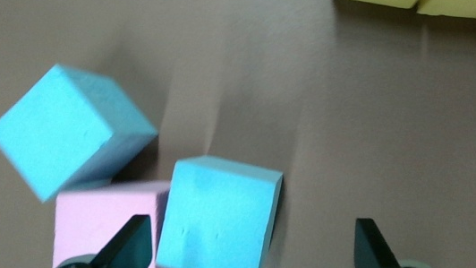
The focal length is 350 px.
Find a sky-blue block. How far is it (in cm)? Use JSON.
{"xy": [74, 128], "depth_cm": 20.5}
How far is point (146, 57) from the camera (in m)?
0.271
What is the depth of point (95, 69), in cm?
27.5
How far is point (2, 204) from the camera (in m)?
0.273
